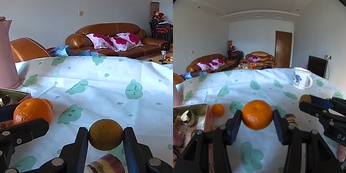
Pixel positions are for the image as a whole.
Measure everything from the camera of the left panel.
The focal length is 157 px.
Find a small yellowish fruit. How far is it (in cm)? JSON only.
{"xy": [106, 134], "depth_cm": 11.2}
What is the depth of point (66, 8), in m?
2.549
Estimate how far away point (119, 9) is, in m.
3.351
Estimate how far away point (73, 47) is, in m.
2.527
